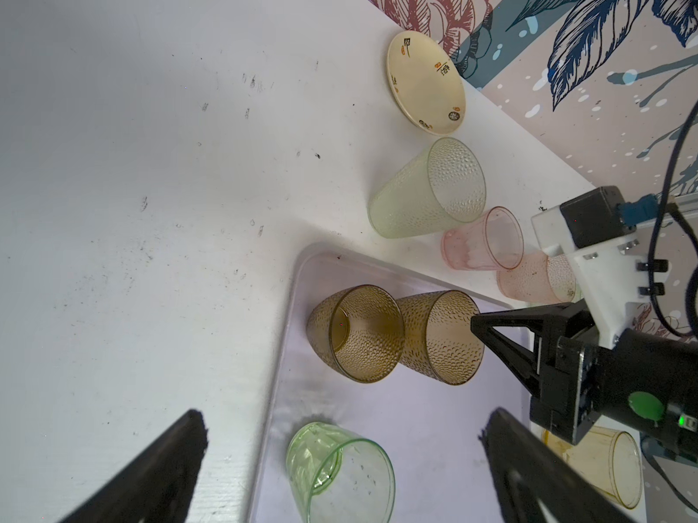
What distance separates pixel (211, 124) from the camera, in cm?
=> The estimated depth of pixel (211, 124) from the camera is 28.3 centimeters.
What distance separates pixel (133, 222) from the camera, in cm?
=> The estimated depth of pixel (133, 222) from the camera is 24.0 centimeters.
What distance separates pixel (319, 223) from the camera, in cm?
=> The estimated depth of pixel (319, 223) from the camera is 32.5 centimeters.
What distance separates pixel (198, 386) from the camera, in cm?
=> The estimated depth of pixel (198, 386) from the camera is 24.6 centimeters.
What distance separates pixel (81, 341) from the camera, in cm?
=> The estimated depth of pixel (81, 341) from the camera is 21.4 centimeters.
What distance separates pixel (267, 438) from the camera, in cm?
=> The estimated depth of pixel (267, 438) from the camera is 26.4 centimeters.
